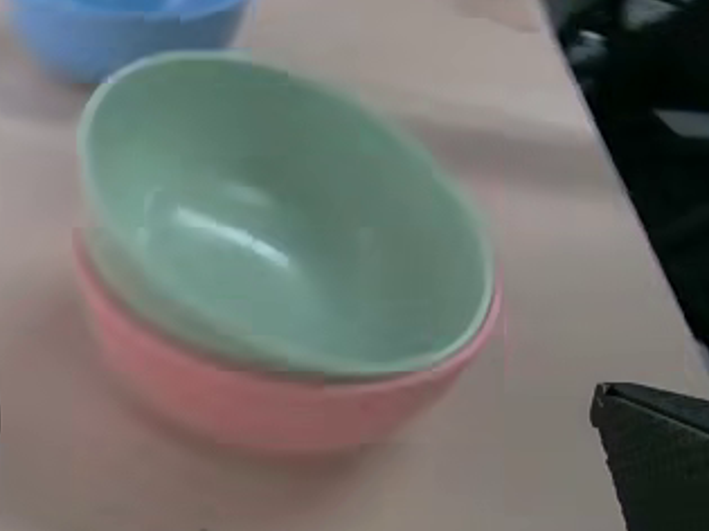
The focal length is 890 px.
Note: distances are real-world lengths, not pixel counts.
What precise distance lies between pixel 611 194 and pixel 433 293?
227 millimetres

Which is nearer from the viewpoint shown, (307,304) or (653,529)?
(653,529)

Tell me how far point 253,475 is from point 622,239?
0.835 feet

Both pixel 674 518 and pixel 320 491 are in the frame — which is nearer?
pixel 674 518

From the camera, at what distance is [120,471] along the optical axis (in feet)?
0.868

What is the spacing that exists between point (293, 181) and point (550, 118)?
27.6 cm

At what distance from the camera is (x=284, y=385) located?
23.3 cm

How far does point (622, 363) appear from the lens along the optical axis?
1.223ft

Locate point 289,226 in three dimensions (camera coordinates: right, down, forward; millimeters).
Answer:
(-26, -15, 346)

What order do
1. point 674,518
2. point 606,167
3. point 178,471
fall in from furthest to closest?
point 606,167 > point 178,471 > point 674,518

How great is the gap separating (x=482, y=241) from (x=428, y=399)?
5.9 cm

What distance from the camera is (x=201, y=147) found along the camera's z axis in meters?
0.337

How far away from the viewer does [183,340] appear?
0.233 meters

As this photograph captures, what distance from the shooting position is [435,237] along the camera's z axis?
0.308m

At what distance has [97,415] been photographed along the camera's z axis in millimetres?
281

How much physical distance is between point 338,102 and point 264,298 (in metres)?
0.076

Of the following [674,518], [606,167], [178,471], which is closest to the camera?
[674,518]

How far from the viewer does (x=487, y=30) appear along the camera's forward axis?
741 millimetres

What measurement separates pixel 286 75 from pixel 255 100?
0.58 inches

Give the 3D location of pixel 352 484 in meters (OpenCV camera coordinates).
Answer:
(-0.001, 0.071, 0.283)

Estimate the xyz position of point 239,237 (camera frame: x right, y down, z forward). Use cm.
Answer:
(-4.5, -1.1, 34.3)

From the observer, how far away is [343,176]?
0.334 m
